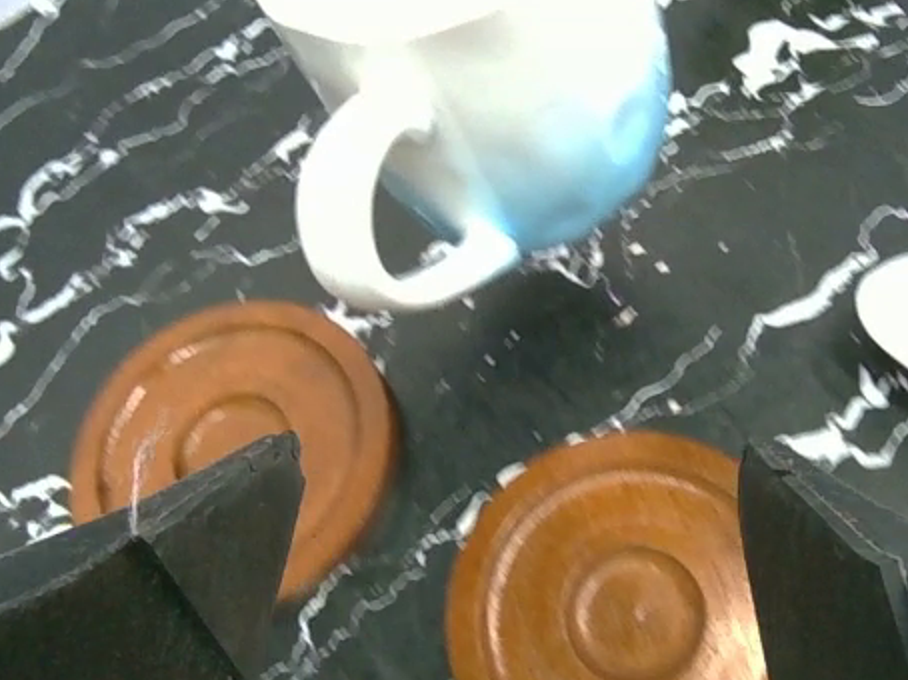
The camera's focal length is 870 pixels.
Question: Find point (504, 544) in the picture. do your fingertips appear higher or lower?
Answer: higher

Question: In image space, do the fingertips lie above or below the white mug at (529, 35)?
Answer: below

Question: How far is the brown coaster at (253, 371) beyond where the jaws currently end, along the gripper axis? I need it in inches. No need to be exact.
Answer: 4 in

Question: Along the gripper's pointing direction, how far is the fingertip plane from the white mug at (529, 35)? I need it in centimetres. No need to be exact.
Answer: 7 cm

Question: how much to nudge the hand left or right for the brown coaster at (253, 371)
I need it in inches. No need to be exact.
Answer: 4 in left

